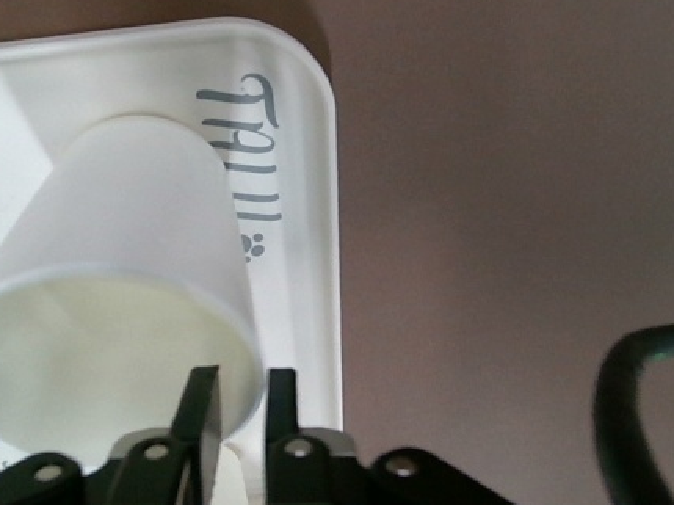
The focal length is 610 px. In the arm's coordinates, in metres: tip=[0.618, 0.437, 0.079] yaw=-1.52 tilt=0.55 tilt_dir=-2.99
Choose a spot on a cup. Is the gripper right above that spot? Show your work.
Cup: at (71, 374)
Where the gripper would land: (237, 220)
Error right in the image ≈ -0.046 m
Error up in the image ≈ 0.007 m, ignoring height (the point only appears below the landing spot because of the viewpoint)
Image right, in the arm's axes = (cos(yaw), sin(yaw)) = (cos(-1.52), sin(-1.52)) = (0.051, -0.999)
Image up, in the arm's axes = (-sin(yaw), cos(yaw)) = (0.999, 0.051)
Move = error right · image right + error up · image up = -0.046 · (0.051, -0.999) + 0.007 · (0.999, 0.051) = (0.005, 0.046) m
Goal = tip + move = (0.618, 0.437) + (0.005, 0.046) = (0.623, 0.483) m
Length of the move = √(0.005² + 0.046²) = 0.046 m
Lined up (within 0.02 m)? 0.046 ≥ 0.02, so no
